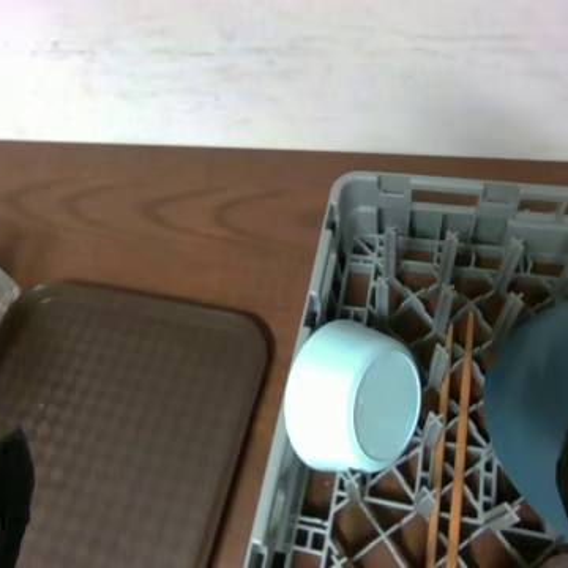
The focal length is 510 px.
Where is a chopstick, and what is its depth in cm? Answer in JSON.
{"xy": [445, 387], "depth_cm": 44.9}
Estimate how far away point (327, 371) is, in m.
0.36
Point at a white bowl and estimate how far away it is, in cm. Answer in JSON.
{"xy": [354, 388], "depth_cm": 35.3}
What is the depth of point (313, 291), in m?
0.43
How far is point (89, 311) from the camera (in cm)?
56.2
